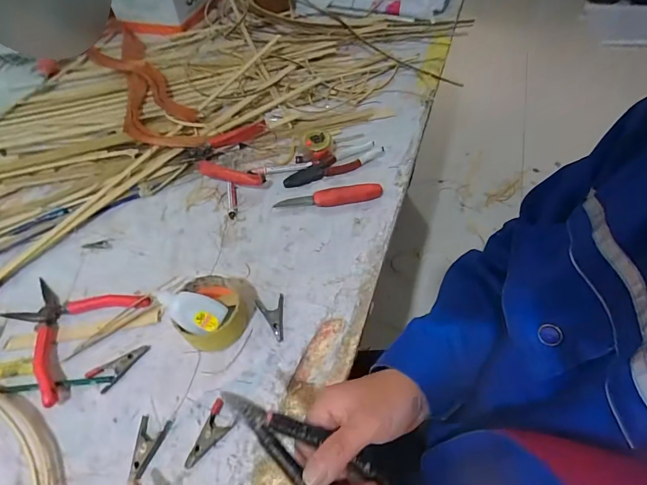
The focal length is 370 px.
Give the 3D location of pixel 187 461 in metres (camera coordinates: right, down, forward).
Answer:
(-0.138, 0.222, 0.376)

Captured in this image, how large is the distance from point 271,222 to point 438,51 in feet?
2.139

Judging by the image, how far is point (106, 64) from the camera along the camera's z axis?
84.5 cm

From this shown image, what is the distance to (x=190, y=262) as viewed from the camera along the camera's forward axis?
20.83 inches

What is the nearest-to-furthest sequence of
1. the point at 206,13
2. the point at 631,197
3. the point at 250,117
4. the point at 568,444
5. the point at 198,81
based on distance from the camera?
the point at 568,444 → the point at 631,197 → the point at 250,117 → the point at 198,81 → the point at 206,13

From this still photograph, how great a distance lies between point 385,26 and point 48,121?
2.592 feet

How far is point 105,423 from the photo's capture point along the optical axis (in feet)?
1.338

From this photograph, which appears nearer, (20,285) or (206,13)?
(20,285)

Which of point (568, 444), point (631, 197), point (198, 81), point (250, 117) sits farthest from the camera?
point (198, 81)

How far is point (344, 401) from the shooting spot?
31.9 cm

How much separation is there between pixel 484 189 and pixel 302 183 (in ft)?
4.306

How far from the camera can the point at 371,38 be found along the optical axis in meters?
0.915

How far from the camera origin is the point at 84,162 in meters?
0.663

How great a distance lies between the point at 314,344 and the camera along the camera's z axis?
456mm

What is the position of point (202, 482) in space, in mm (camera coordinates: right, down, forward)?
(-120, 238, 369)

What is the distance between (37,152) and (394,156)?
2.164 feet

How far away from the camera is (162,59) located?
87.2 centimetres

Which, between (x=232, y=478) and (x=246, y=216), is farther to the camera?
(x=246, y=216)

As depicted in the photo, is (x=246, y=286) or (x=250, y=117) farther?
(x=250, y=117)

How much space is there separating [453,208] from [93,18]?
1426 millimetres

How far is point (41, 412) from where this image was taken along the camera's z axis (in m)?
0.412

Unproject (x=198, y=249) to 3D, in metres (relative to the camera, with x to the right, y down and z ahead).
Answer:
(-0.184, 0.010, 0.546)

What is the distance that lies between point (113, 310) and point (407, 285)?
3.709 ft
